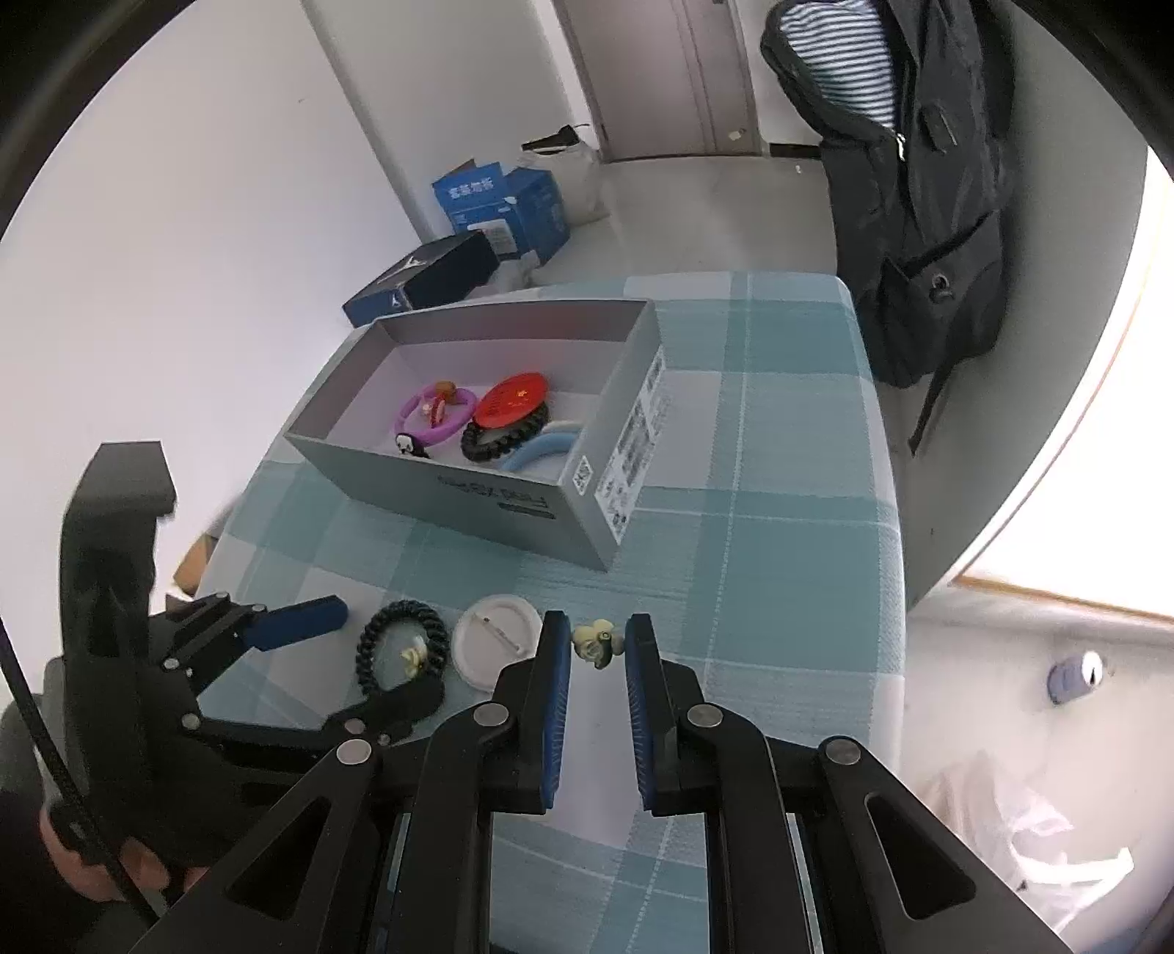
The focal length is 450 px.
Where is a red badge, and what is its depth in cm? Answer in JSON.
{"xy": [514, 397], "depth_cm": 22.7}
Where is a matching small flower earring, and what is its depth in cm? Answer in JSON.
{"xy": [596, 641], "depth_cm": 12.1}
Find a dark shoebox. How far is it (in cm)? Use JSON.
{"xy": [423, 279], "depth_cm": 88.3}
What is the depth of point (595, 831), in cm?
12.7
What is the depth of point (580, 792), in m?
0.136
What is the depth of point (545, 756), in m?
0.071
